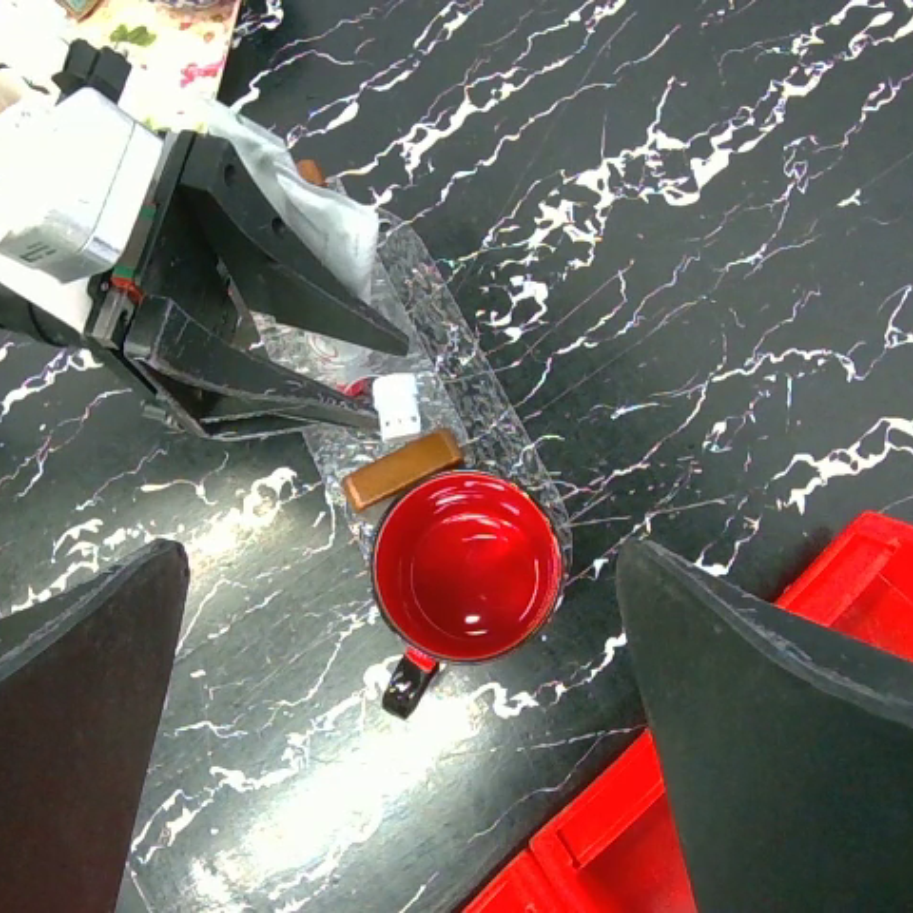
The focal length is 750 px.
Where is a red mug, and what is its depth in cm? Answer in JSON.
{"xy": [466, 552], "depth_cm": 37.3}
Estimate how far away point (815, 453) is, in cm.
41.5
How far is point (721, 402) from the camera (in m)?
0.428
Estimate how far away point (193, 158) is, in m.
0.250
